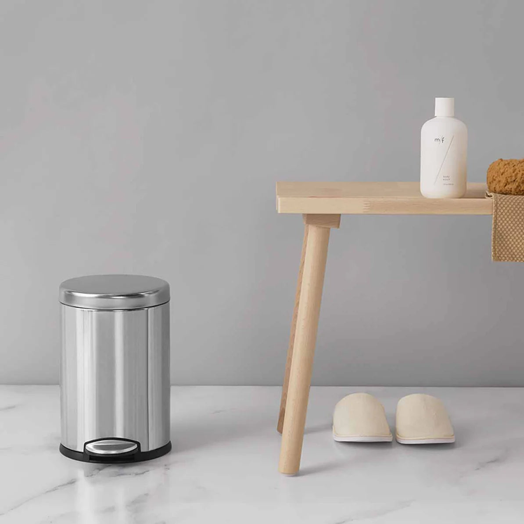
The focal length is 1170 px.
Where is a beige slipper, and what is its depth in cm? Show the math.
Location: (360, 420)
Endpoints: (333, 412), (390, 431)
Size in pixels = sqrt((390 - 333)^2 + (431 - 412)^2) = 60 px
Real size: about 10.6 cm
Depth = focal length * real size / size in pixels = 1170 * 10.6 / 60 = 206.7 cm
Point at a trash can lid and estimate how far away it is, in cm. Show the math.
Location: (113, 291)
Endpoints: (59, 292), (168, 291)
Size in pixels = sqrt((168 - 59)^2 + (292 - 291)^2) = 109 px
Real size: about 18.3 cm
Depth = focal length * real size / size in pixels = 1170 * 18.3 / 109 = 196.4 cm
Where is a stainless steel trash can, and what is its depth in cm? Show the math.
Location: (114, 369)
Endpoints: (114, 274), (114, 461)
Size in pixels = 461 - 274 = 187 px
Real size: about 31.2 cm
Depth = focal length * real size / size in pixels = 1170 * 31.2 / 187 = 195.2 cm
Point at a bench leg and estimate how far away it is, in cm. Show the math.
Location: (305, 338)
Endpoints: (286, 472), (322, 215)
Size in pixels = sqrt((322 - 286)^2 + (472 - 215)^2) = 260 px
Real size: about 42.3 cm
Depth = focal length * real size / size in pixels = 1170 * 42.3 / 260 = 190.3 cm
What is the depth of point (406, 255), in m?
2.334
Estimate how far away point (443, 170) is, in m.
1.865
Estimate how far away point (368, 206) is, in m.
1.835
